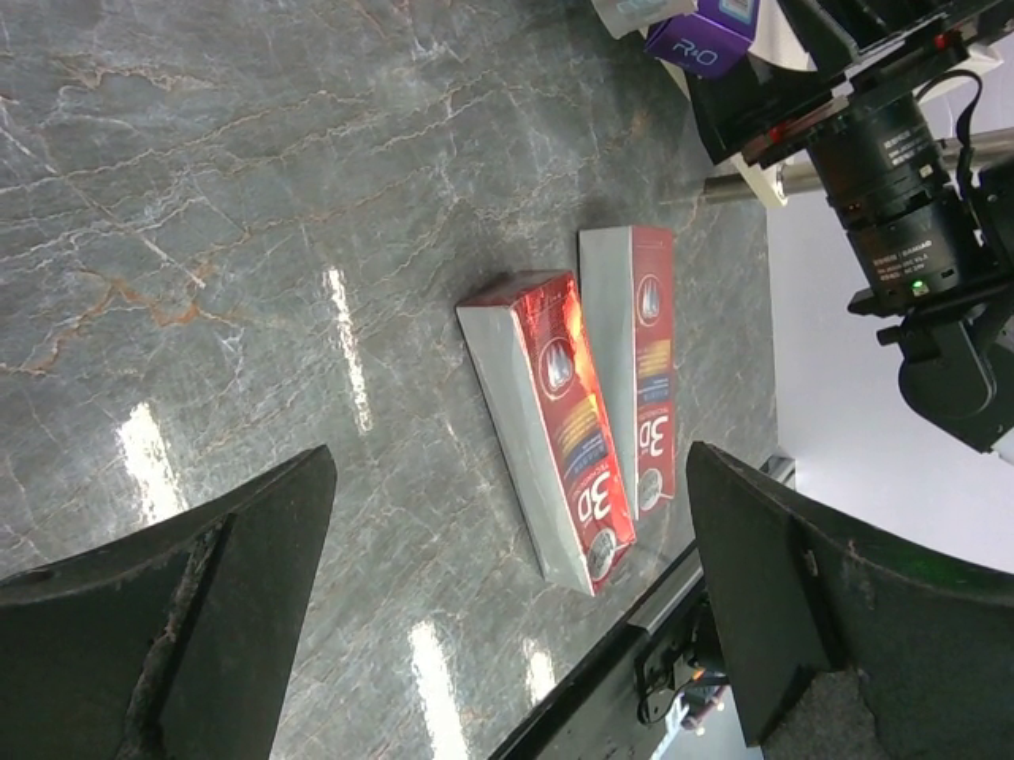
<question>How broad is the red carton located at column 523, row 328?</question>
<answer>roughly 66 millimeters</answer>
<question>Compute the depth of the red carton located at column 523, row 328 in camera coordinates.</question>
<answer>roughly 317 millimeters</answer>
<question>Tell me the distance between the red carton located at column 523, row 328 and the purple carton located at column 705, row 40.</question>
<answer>roughly 177 millimeters</answer>
